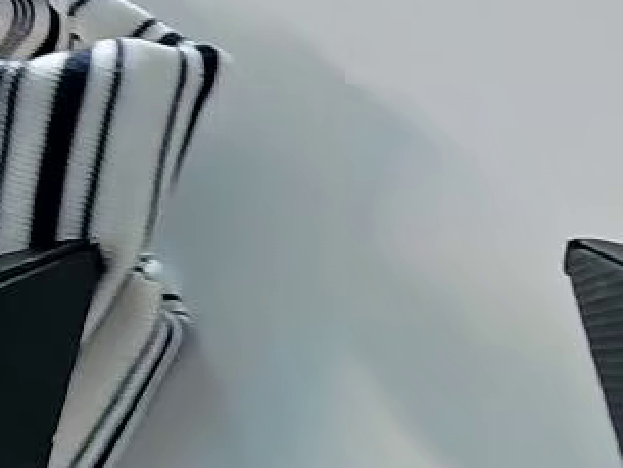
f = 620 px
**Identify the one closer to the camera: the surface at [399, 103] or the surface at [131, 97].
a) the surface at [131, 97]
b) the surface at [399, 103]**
a) the surface at [131, 97]

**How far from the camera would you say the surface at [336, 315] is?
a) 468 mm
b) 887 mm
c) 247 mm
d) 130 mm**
d) 130 mm

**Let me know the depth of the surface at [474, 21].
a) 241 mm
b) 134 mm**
b) 134 mm

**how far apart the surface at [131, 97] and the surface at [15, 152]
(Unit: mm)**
18 mm

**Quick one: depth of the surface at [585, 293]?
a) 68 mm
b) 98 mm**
b) 98 mm

